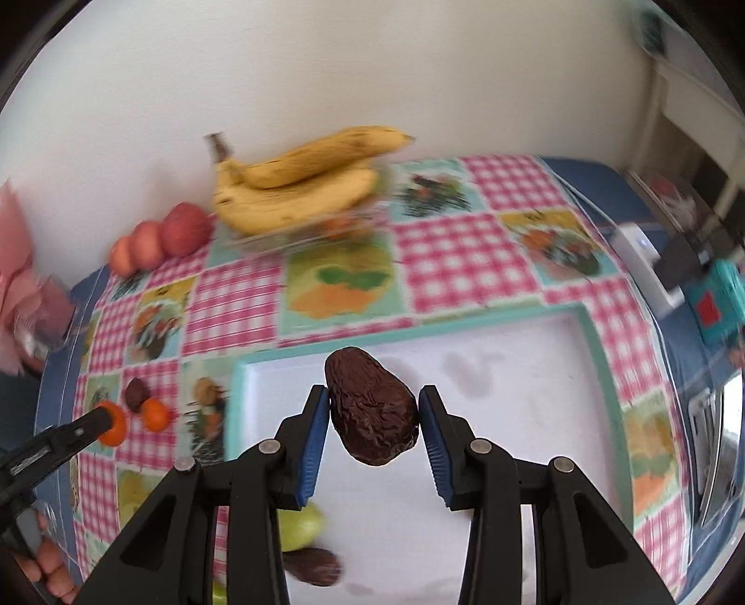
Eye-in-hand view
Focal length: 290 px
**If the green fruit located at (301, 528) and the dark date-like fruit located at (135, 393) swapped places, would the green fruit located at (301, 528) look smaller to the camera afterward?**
yes

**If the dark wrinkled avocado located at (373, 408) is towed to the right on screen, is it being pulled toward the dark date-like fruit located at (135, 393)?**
no

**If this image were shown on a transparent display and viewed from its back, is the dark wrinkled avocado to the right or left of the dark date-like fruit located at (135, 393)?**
left

